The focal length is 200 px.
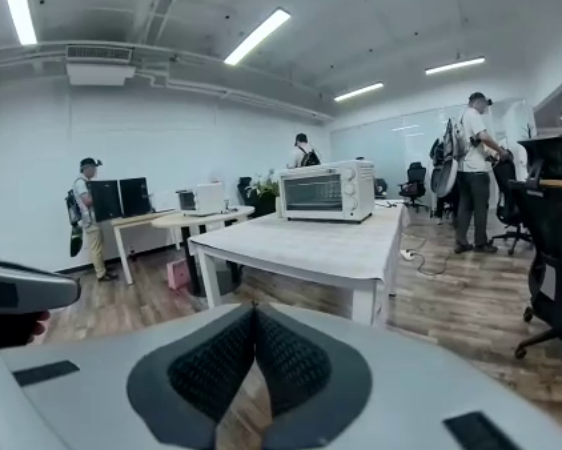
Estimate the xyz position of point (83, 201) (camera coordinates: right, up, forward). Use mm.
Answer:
(-2537, 244, 1871)

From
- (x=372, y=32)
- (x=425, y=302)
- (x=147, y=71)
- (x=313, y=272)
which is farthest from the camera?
(x=372, y=32)

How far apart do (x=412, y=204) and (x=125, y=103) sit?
6.97 m

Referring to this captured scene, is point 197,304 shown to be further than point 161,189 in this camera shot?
No

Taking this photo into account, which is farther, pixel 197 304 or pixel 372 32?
pixel 372 32

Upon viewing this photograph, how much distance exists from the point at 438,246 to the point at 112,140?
544.7 cm

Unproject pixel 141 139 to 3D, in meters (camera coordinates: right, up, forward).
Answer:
(-2.497, 1.531, 2.913)

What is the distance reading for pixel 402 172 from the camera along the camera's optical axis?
198.82 inches

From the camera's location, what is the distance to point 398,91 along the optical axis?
174.74 inches

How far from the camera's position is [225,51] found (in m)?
3.17

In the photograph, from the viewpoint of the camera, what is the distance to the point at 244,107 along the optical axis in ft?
13.92

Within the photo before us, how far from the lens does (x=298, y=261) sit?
62.3 cm

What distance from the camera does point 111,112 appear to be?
2.46m

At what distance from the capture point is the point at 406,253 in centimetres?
253.1

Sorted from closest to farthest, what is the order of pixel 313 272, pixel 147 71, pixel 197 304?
pixel 313 272, pixel 197 304, pixel 147 71

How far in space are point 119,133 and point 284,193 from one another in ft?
11.43

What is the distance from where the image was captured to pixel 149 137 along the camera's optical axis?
300.5cm

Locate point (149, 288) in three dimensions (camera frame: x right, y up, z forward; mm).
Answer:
(-1578, -814, 2129)

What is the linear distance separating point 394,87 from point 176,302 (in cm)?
669.6

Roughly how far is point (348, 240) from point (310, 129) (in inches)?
236.36

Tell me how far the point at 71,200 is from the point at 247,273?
269.1cm

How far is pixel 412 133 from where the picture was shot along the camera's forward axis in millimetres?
4589
